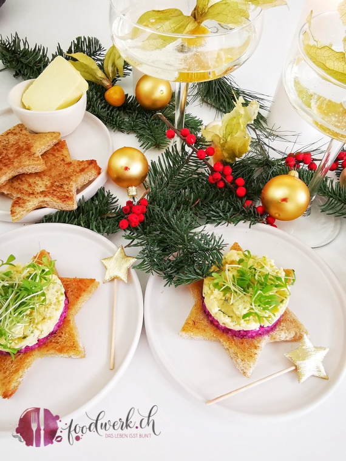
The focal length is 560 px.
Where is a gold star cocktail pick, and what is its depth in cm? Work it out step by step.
Location: (115, 274)
Edge pixels: (110, 369), (121, 245)
Apparent size = sqrt((121 - 110)^2 + (369 - 245)^2) = 124 px
Physical size: about 10.5 cm
Depth = focal length * physical size / apparent size = 560 * 10.5 / 124 = 47.4 cm
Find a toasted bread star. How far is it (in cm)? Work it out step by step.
Location: (235, 344)
Edge pixels: (185, 321), (298, 340)
Apparent size = sqrt((298 - 185)^2 + (340 - 321)^2) = 115 px
Physical size: about 9.1 cm
Depth = focal length * physical size / apparent size = 560 * 9.1 / 115 = 44.3 cm
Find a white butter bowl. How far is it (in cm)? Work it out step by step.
Location: (46, 117)
Edge pixels: (8, 103), (80, 122)
Apparent size = sqrt((80 - 8)^2 + (122 - 103)^2) = 74 px
Physical size: about 7.2 cm
Depth = focal length * physical size / apparent size = 560 * 7.2 / 74 = 54.5 cm
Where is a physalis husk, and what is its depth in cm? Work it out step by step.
Location: (234, 130)
Edge pixels: (221, 151), (254, 99)
Apparent size = sqrt((254 - 221)^2 + (151 - 99)^2) = 62 px
Physical size: about 5.5 cm
Depth = focal length * physical size / apparent size = 560 * 5.5 / 62 = 49.7 cm
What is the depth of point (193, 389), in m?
0.420
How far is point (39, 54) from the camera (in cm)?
62.1
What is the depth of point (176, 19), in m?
0.444
